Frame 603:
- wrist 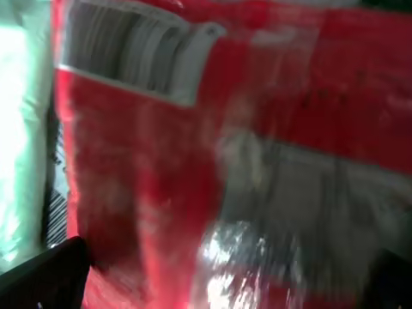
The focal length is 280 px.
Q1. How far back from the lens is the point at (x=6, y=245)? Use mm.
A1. About 115 mm.

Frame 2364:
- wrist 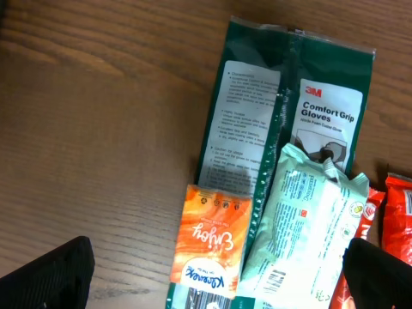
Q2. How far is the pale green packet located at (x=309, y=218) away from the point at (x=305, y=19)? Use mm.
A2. About 185 mm.

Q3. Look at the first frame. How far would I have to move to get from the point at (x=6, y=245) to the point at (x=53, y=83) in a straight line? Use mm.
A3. About 72 mm.

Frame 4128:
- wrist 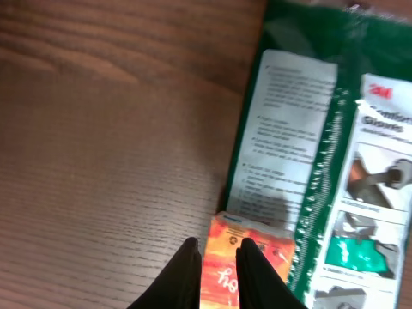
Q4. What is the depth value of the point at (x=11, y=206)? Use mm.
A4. About 211 mm.

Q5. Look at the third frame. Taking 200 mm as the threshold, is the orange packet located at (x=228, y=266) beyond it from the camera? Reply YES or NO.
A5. NO.

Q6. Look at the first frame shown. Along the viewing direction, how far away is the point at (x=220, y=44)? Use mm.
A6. About 70 mm.

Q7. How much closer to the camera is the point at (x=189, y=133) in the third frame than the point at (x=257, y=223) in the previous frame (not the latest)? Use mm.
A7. 31 mm.

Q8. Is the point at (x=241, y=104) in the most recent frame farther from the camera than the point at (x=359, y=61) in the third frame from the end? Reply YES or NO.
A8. YES.

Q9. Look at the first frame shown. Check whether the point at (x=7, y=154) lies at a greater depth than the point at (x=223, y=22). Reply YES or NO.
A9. YES.

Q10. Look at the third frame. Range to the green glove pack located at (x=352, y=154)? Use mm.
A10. About 182 mm.

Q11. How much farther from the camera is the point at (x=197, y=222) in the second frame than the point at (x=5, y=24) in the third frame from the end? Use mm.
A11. 130 mm.

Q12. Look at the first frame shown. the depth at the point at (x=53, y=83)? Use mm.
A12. About 90 mm.

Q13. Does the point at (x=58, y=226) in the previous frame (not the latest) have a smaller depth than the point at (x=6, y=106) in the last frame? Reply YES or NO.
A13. NO.

